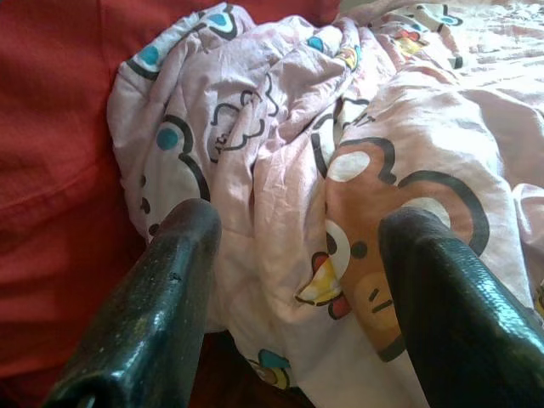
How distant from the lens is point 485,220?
0.243 meters

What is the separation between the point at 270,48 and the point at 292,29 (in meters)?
0.084

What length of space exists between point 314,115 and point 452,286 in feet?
1.255

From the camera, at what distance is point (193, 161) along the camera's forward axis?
389 millimetres

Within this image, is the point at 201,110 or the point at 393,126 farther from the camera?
the point at 201,110

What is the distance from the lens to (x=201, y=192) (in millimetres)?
388

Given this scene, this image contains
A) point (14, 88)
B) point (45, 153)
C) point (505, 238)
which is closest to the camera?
point (505, 238)

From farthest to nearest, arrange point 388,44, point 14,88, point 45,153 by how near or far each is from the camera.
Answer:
point 388,44
point 45,153
point 14,88

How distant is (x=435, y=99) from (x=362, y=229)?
0.522 feet

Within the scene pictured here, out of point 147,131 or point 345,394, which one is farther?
point 147,131

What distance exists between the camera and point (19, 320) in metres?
0.393

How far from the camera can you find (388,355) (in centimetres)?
26.5

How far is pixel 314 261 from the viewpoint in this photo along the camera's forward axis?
31.8cm

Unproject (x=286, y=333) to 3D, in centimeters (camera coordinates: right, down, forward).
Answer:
(1.2, 12.5, 32.5)

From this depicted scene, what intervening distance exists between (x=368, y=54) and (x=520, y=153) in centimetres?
30.8

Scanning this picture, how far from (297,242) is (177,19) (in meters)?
0.328

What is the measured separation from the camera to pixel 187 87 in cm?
39.7

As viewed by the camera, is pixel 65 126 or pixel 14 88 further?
pixel 65 126

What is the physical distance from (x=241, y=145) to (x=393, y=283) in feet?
0.987

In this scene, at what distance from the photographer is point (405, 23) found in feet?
2.407

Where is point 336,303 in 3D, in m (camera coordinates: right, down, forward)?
(0.055, 0.091, 0.304)

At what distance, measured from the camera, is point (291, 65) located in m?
0.423

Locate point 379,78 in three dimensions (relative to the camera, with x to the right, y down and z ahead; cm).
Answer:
(15.2, -17.8, 49.3)
